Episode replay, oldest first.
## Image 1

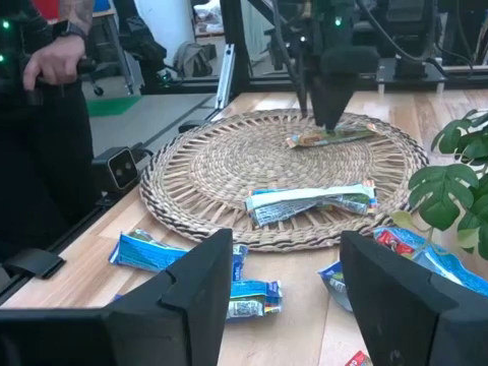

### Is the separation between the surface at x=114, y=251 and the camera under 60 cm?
yes

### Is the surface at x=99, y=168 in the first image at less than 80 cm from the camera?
yes

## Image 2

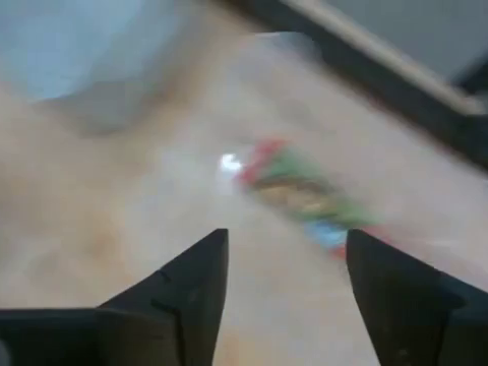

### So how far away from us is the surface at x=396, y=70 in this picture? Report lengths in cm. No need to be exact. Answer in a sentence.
The depth at the surface at x=396, y=70 is 27 cm.

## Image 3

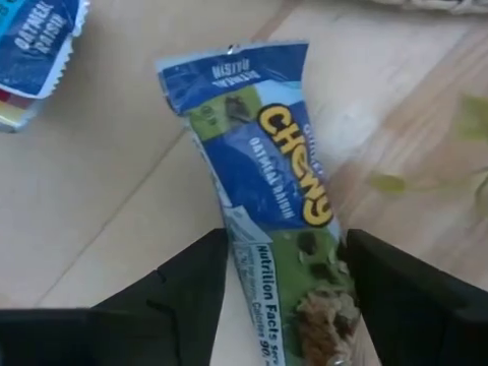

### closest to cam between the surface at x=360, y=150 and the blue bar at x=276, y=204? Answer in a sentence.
For the surface at x=360, y=150 versus the blue bar at x=276, y=204, closer to the camera is the blue bar at x=276, y=204.

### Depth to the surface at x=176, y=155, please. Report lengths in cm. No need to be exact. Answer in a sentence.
From the viewpoint of this photo, the surface at x=176, y=155 is 11 cm away.

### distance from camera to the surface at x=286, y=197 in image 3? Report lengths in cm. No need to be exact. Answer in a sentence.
The z-distance from the camera to the surface at x=286, y=197 in image 3 is 9 cm.

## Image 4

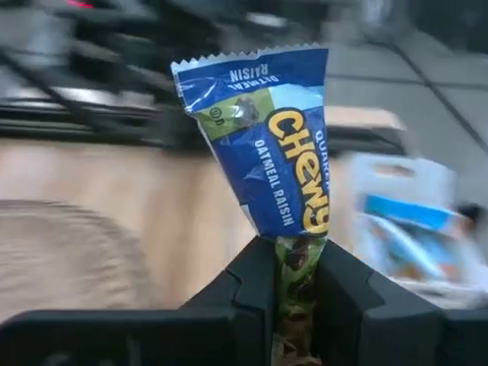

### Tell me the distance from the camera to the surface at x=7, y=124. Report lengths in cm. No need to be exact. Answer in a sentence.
The camera sees the surface at x=7, y=124 at a depth of 56 cm.

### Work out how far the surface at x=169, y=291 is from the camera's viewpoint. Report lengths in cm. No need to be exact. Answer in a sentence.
The depth at the surface at x=169, y=291 is 37 cm.

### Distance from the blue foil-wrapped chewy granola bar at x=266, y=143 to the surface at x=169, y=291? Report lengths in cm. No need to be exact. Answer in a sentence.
Between the surface at x=169, y=291 and the blue foil-wrapped chewy granola bar at x=266, y=143, the distance is 33 cm.

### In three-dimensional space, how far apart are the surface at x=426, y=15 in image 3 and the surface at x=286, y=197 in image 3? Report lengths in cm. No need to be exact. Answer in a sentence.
The estimated distance from the surface at x=286, y=197 in image 3 to the surface at x=426, y=15 in image 3 is 8 cm.

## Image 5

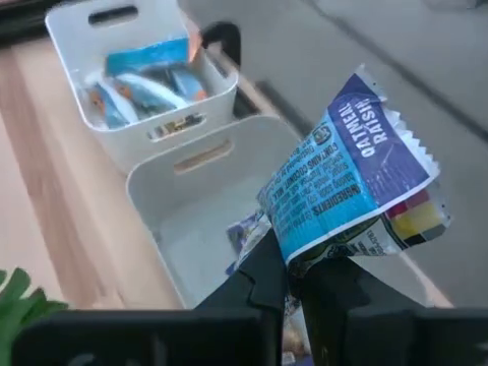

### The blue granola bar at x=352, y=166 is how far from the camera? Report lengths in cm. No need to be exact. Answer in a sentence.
The depth at the blue granola bar at x=352, y=166 is 7 cm.

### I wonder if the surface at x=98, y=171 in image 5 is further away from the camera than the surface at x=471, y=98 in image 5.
no

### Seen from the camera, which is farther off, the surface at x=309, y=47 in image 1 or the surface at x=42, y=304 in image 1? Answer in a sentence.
When the surface at x=309, y=47 in image 1 and the surface at x=42, y=304 in image 1 are compared by camera distance, the farther is the surface at x=309, y=47 in image 1.

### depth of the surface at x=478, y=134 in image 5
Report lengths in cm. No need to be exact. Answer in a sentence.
The camera sees the surface at x=478, y=134 in image 5 at a depth of 149 cm.

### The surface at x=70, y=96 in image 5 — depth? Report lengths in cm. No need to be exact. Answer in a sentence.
Looking through the camera, the surface at x=70, y=96 in image 5 is about 41 cm away.

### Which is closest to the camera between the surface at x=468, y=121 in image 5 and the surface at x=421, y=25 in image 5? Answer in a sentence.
The nearer to the camera, of the surface at x=468, y=121 in image 5 and the surface at x=421, y=25 in image 5, is the surface at x=468, y=121 in image 5.

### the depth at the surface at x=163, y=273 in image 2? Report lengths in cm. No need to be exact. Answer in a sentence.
The surface at x=163, y=273 in image 2 is at a depth of 7 cm.

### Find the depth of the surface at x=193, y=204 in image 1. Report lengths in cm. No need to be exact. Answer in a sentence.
The estimated depth of the surface at x=193, y=204 in image 1 from the camera is 39 cm.

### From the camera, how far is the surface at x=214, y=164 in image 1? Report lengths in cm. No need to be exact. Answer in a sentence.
The surface at x=214, y=164 in image 1 sits 47 cm from the camera.

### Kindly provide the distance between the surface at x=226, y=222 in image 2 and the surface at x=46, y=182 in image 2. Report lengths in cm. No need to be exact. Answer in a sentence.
As the crow flies, the surface at x=226, y=222 in image 2 to the surface at x=46, y=182 in image 2 is 14 cm.

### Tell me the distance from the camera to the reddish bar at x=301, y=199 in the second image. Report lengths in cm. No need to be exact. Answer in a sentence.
The reddish bar at x=301, y=199 in the second image has a depth from the camera of 25 cm.

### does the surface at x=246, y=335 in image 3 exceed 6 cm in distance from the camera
yes

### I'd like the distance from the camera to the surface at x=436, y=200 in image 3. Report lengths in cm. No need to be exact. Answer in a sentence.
The z-distance from the camera to the surface at x=436, y=200 in image 3 is 11 cm.

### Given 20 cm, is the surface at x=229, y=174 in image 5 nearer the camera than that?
no

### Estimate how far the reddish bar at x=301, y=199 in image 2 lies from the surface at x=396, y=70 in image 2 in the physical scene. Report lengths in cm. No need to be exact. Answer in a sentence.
Between the surface at x=396, y=70 in image 2 and the reddish bar at x=301, y=199 in image 2, the distance is 13 cm.

